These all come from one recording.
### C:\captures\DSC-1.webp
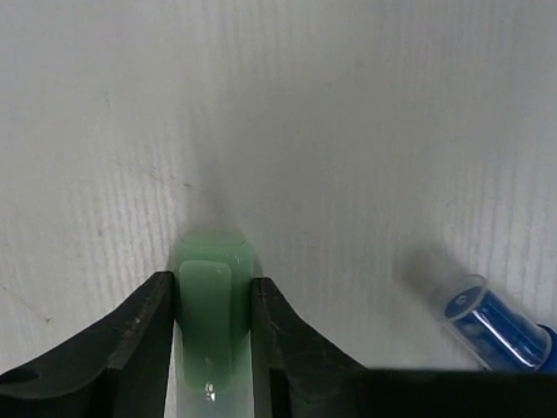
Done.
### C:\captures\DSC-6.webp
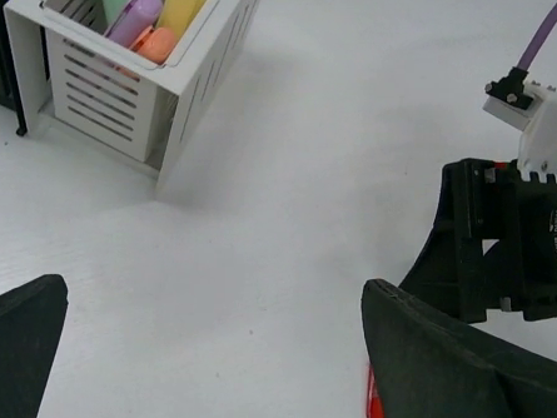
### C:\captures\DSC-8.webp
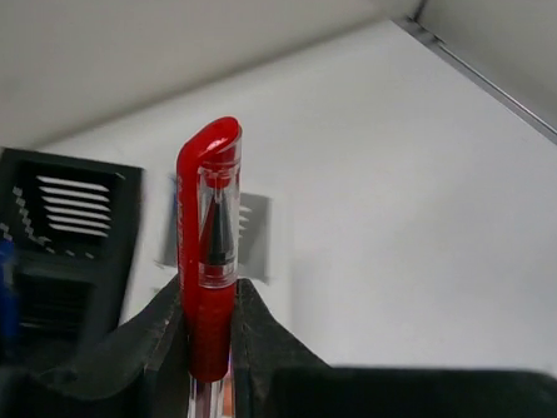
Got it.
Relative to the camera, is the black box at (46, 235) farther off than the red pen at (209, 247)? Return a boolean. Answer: True
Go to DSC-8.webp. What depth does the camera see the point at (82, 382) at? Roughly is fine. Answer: Roughly 7 cm.
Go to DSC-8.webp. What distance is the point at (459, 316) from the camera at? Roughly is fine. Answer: Roughly 51 cm.
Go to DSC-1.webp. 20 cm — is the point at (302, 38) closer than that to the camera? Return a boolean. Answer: True
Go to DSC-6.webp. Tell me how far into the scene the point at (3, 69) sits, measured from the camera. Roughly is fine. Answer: Roughly 31 cm.
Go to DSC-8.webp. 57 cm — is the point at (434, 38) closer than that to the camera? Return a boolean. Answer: False
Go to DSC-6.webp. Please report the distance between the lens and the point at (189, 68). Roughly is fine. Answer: Roughly 27 cm.
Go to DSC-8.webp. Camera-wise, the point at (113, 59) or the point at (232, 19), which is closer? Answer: The point at (113, 59).
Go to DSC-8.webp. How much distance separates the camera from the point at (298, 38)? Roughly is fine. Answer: Roughly 70 cm.
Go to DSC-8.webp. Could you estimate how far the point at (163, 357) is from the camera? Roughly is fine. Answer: Roughly 8 cm.
